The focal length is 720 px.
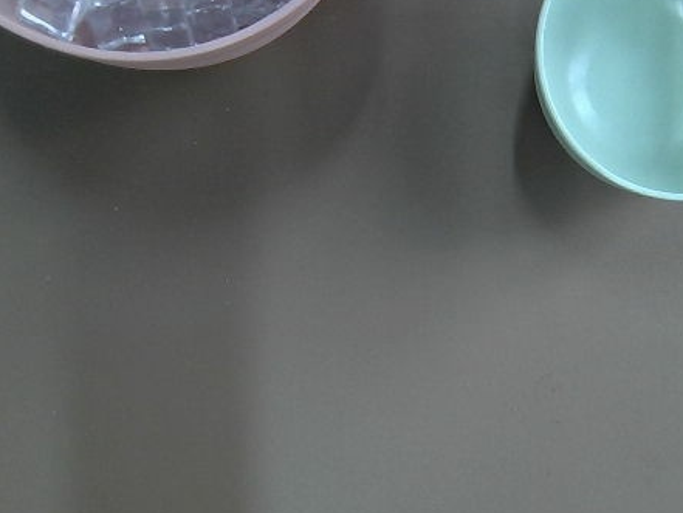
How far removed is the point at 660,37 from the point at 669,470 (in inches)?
9.05

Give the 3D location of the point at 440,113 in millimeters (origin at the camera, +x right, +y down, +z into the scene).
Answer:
(52, -75, 378)

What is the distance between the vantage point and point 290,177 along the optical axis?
1.237ft

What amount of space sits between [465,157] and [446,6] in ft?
0.262

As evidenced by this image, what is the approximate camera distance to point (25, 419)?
1.222ft

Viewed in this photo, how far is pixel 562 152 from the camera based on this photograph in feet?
1.238

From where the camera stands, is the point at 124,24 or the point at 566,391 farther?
the point at 566,391

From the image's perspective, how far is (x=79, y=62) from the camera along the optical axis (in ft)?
1.244

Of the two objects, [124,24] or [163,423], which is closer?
[124,24]

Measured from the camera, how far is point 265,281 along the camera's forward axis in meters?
0.375

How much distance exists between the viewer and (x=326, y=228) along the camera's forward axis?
1.233ft

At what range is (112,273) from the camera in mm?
375

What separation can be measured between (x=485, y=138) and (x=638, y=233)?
0.097 metres

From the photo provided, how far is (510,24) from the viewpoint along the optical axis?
14.96 inches

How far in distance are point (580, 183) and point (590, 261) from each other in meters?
0.042

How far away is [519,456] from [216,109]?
0.793ft

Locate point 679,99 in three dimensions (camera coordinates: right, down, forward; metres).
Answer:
(0.178, -0.083, 0.371)

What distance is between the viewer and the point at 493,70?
379 mm

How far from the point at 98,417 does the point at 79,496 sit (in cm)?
4.2

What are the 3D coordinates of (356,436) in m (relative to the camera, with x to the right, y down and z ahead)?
(0.008, 0.094, 0.372)
